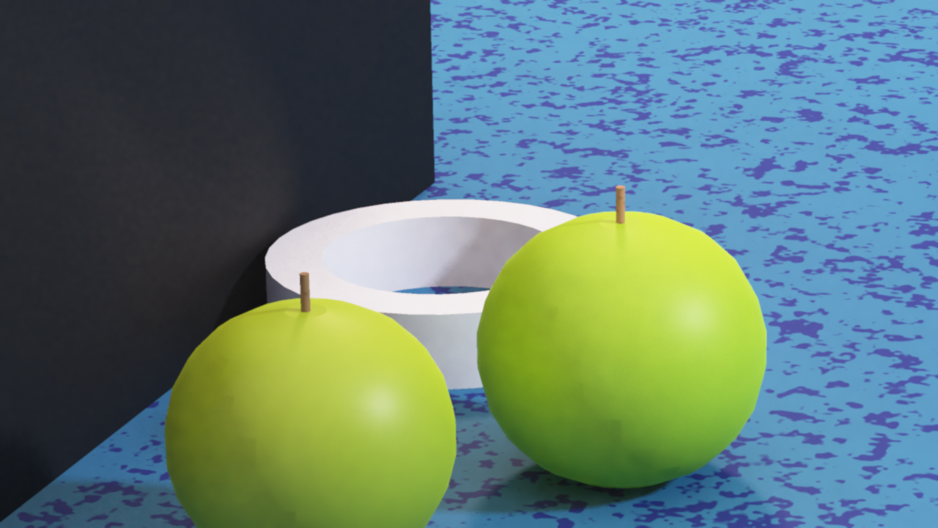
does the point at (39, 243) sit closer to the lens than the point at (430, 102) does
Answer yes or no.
Yes
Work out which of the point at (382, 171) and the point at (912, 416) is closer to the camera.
The point at (912, 416)
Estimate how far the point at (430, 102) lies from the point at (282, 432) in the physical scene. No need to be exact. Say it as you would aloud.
Three hundred sixty-four millimetres
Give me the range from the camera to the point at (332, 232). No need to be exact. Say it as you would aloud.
One thousand fifty-seven millimetres
